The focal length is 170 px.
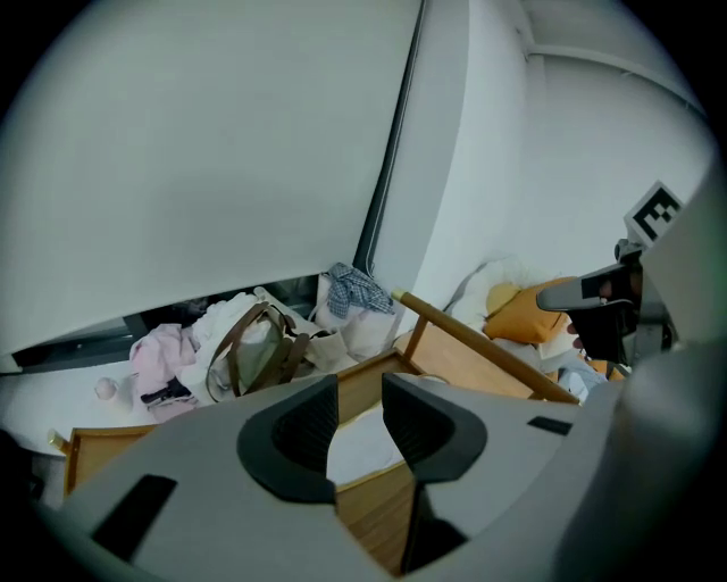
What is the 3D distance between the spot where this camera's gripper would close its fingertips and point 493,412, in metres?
0.07

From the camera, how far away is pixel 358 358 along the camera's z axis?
63.5 cm

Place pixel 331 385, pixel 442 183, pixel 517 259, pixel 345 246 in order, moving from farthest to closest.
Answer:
pixel 517 259 → pixel 345 246 → pixel 442 183 → pixel 331 385

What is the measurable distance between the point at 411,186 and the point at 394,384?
62.7 centimetres

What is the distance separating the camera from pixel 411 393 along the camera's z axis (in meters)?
0.08

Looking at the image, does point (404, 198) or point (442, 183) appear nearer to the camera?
point (442, 183)

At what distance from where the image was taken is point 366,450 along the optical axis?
0.18 metres

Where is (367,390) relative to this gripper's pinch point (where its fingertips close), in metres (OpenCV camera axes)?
(0.006, 0.116, 0.162)

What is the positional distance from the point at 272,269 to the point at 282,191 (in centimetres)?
25.4

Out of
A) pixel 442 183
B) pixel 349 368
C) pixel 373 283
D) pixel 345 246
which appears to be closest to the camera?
pixel 349 368

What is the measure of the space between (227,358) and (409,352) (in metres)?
0.45

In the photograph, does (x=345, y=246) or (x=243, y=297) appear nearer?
(x=243, y=297)

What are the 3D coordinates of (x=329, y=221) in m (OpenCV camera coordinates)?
(-0.107, -0.259, 0.585)

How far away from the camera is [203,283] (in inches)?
15.88

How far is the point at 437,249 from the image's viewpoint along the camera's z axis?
56.7cm

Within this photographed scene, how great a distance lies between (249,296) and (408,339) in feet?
2.02

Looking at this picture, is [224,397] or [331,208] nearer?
[224,397]

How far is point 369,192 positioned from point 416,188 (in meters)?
0.19

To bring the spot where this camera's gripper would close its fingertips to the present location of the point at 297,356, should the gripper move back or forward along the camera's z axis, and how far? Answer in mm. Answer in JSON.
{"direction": "forward", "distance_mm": 265}

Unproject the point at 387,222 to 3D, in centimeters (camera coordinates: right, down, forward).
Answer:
(11.3, -28.1, 64.7)

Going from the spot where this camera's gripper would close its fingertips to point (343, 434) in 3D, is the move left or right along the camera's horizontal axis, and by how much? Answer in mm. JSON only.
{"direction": "left", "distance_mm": 30}

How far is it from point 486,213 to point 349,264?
74.3cm

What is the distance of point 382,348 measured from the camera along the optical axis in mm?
631

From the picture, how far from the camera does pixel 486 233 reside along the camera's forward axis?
82.4 cm

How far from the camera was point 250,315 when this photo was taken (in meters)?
0.42

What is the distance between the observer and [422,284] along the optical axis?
61.7 centimetres

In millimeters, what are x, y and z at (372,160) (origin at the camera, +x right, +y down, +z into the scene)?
(46, -485, 537)
